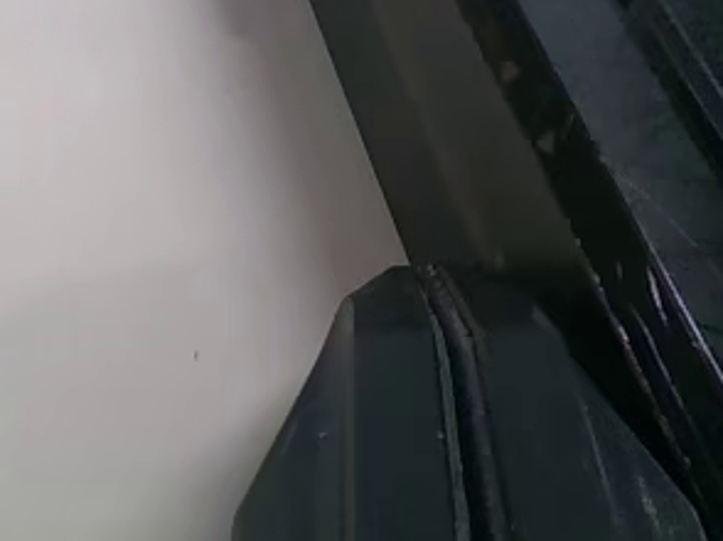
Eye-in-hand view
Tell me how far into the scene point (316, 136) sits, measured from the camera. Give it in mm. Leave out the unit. 118
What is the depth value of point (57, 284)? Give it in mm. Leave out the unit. 95
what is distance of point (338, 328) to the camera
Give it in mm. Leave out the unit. 77
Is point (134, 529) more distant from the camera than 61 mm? Yes.
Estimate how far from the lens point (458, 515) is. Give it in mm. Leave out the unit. 61
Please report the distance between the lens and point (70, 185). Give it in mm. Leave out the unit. 102
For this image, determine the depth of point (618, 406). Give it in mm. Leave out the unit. 77
